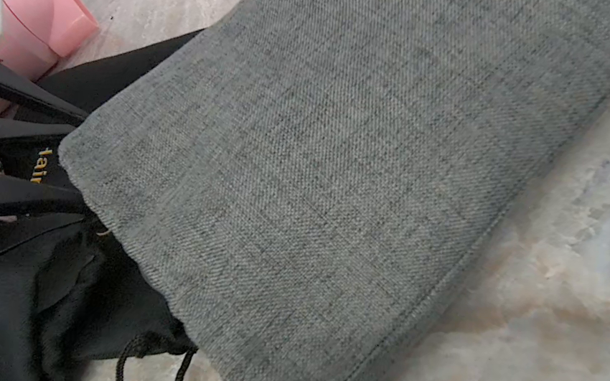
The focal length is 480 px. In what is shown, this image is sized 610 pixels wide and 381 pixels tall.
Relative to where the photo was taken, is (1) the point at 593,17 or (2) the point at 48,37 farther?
(2) the point at 48,37

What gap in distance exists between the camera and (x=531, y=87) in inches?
6.97

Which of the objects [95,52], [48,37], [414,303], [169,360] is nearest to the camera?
[414,303]

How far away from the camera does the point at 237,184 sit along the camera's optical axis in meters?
0.179

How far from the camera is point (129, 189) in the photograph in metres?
0.191

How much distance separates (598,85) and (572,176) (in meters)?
0.049

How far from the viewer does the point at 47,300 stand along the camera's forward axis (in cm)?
28.0

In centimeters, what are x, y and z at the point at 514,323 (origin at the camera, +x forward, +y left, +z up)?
(19.6, -9.0, -5.4)

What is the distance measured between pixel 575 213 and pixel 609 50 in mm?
66

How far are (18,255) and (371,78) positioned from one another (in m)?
0.210

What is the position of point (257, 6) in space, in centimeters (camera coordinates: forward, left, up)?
(20.6, 1.8, 7.0)

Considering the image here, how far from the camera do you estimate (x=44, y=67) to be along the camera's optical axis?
42.9 centimetres

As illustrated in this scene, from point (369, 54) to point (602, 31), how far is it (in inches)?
3.46

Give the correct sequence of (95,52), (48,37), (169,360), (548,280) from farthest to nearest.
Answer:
1. (95,52)
2. (48,37)
3. (169,360)
4. (548,280)

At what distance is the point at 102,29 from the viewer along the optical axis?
1.615 feet

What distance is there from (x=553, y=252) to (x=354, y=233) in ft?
0.317

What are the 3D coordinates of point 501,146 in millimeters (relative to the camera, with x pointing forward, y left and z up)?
(176, -74, 15)

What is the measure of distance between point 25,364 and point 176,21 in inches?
10.93

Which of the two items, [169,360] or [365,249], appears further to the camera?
[169,360]

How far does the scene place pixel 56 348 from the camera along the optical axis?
280mm

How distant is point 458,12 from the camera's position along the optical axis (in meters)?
0.184

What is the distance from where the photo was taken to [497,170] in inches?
6.90

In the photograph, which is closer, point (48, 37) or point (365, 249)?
point (365, 249)
